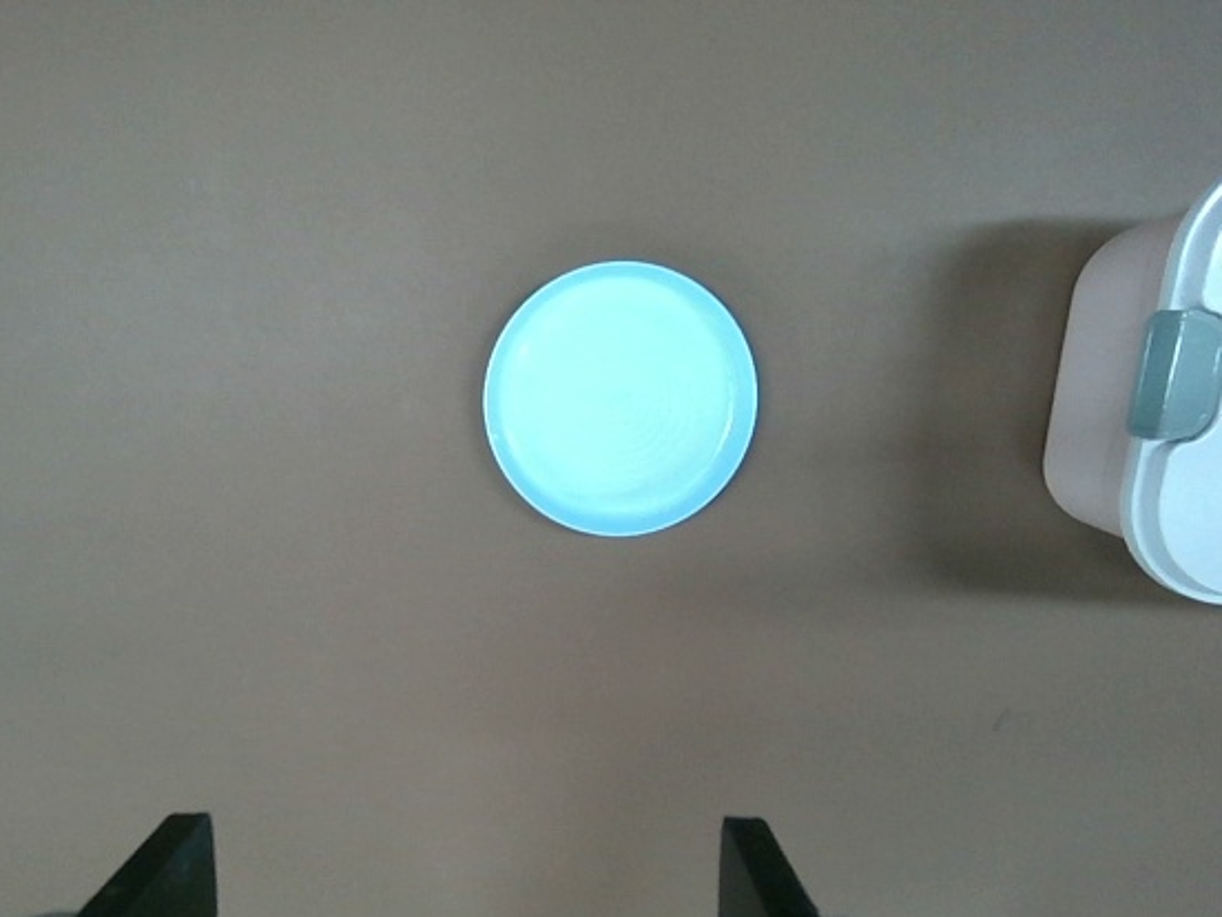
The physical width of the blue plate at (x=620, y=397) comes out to 184 millimeters.
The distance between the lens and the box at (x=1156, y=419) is 440 millimeters.
